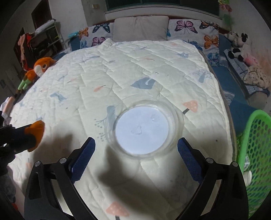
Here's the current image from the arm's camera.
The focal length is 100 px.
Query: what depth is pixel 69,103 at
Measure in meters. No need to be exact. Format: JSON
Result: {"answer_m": 0.20}
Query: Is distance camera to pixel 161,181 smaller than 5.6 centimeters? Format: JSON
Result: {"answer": false}
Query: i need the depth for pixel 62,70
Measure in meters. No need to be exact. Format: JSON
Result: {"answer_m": 0.35}
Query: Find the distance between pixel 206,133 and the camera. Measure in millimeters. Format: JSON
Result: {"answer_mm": 121}
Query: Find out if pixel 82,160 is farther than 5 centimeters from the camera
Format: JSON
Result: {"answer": true}
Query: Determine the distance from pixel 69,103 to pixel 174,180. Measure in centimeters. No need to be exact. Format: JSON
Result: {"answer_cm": 24}
